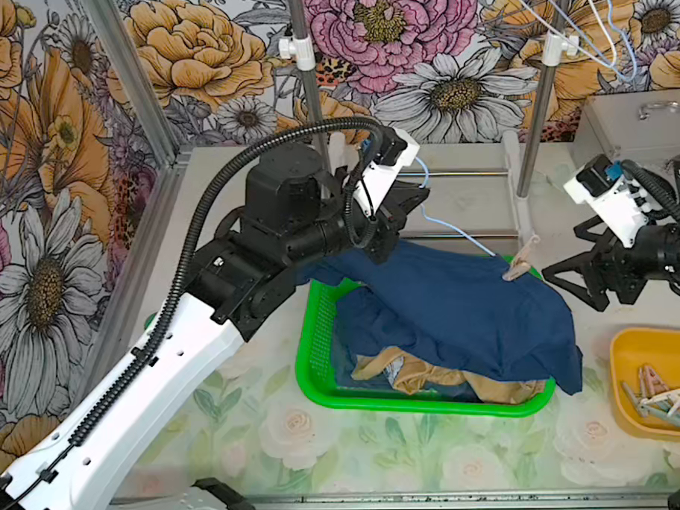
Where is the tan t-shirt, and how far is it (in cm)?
(407, 376), 80.4 cm
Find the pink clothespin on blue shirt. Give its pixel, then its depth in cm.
(652, 382), 88.7 cm
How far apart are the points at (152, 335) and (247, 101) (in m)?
0.810
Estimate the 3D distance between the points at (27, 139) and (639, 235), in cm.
84.2
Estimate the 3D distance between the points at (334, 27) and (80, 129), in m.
0.471
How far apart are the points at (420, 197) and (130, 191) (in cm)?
74.3
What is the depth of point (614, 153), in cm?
102.1
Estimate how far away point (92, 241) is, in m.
0.993
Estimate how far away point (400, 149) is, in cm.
56.0
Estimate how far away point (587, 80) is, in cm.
115.2
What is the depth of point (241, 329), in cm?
48.8
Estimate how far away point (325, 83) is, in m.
1.150
